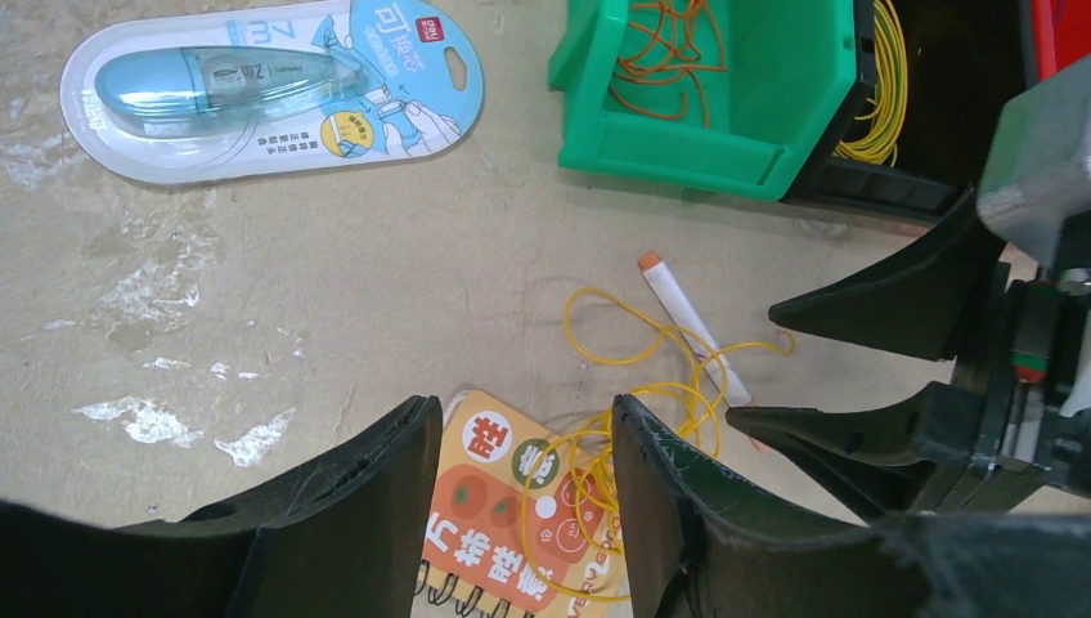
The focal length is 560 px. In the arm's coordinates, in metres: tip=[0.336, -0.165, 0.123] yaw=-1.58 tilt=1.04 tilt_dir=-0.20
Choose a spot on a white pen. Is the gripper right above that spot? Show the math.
White pen: pixel (660, 280)
Where the gripper would land: (465, 409)
Offset right in the image ≈ 0.099 m
Offset up in the image ≈ 0.067 m
Image right, in the arm's axes = (cos(yaw), sin(yaw)) = (cos(-1.58), sin(-1.58)) = (-0.009, -1.000)
Image up, in the arm's axes = (-sin(yaw), cos(yaw)) = (1.000, -0.009)
Move = offset right × image right + offset up × image up = 0.099 × (-0.009, -1.000) + 0.067 × (1.000, -0.009) = (0.066, -0.100) m
New position = tip + move = (0.336, -0.165) + (0.066, -0.100) = (0.402, -0.265) m
Distance to move = √(0.066² + (-0.100)²) = 0.120 m
Lined up (within 0.02 m)? 0.120 ≥ 0.02, so no
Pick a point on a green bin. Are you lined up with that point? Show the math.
Green bin: pixel (775, 97)
Where the gripper would land: (465, 409)
Offset right in the image ≈ 0.146 m
Offset up in the image ≈ 0.155 m
Image right, in the arm's axes = (cos(yaw), sin(yaw)) = (cos(-1.58), sin(-1.58)) = (-0.009, -1.000)
Image up, in the arm's axes = (-sin(yaw), cos(yaw)) = (1.000, -0.009)
Move = offset right × image right + offset up × image up = 0.146 × (-0.009, -1.000) + 0.155 × (1.000, -0.009) = (0.154, -0.147) m
New position = tip + move = (0.336, -0.165) + (0.154, -0.147) = (0.490, -0.312) m
Distance to move = √(0.154² + (-0.147)²) = 0.213 m
Lined up (within 0.02 m)? 0.213 ≥ 0.02, so no
